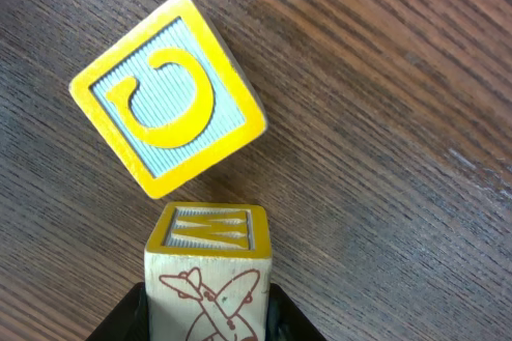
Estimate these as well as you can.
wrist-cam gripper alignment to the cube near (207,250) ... Right by 0 mm; up by 22 mm
